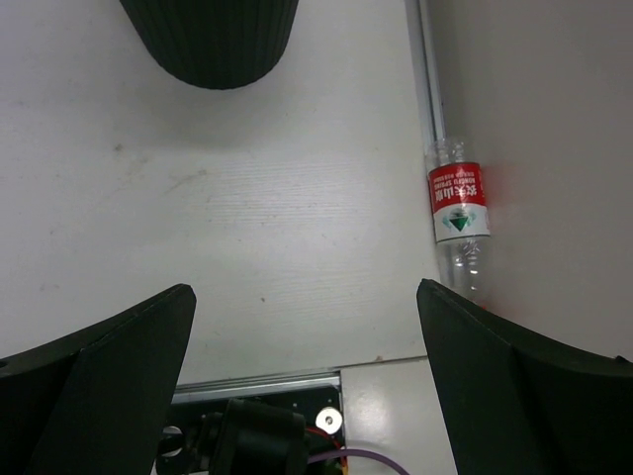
Question: The spot at [81, 173] is how far from the camera? I need it in inches.
Answer: Roughly 17.1 in from the viewpoint.

Question: The spot at [93, 296] — depth? I need it in inches.
Answer: 16.5 in from the camera.

Question: Let me know the depth of the spot at [319, 97]. I need it in inches.
Answer: That's 19.4 in.

Question: Can you tell how far the spot at [312, 93] is from the camera? I need it in inches.
Answer: Close to 19.4 in.

